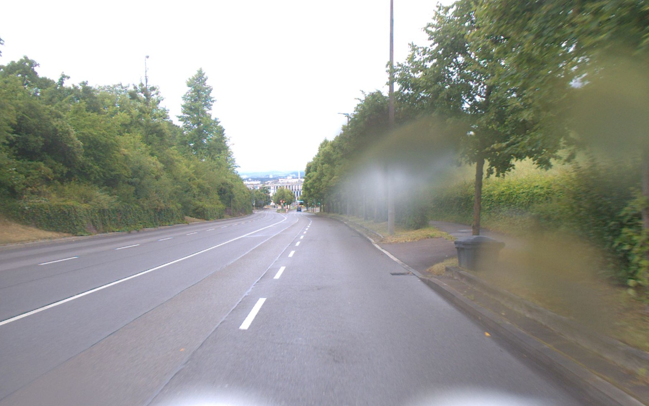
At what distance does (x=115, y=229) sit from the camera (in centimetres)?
3366

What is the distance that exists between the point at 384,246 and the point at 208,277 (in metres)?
12.0

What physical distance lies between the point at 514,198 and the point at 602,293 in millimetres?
16043

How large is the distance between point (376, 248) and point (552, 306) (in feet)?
52.8

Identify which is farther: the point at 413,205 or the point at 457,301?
the point at 413,205

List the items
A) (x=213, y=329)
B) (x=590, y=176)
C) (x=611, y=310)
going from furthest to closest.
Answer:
1. (x=590, y=176)
2. (x=213, y=329)
3. (x=611, y=310)

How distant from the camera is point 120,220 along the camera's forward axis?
3483 centimetres

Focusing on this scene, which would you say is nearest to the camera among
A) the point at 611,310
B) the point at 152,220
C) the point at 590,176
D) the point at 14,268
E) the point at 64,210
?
the point at 611,310

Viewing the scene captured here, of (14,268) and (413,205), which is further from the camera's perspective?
(413,205)

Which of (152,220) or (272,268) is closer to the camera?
(272,268)

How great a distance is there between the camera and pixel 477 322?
27.6 ft

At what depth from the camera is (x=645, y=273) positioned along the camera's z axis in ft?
22.8

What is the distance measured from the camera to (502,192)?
26.0 meters

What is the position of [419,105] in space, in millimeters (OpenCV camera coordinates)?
(2279, -2218, 14714)

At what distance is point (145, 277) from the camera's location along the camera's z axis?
13.8m

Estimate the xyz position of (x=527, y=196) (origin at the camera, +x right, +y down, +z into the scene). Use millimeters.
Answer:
(7560, -239, 22768)

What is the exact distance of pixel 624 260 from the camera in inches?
344

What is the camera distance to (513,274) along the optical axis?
1123 cm

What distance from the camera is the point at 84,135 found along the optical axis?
3266cm

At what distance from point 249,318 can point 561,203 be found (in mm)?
5463

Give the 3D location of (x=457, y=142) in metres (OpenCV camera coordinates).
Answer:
(3.18, -1.37, 14.73)

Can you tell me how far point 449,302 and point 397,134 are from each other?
2118cm

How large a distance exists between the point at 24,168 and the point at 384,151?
16998 millimetres
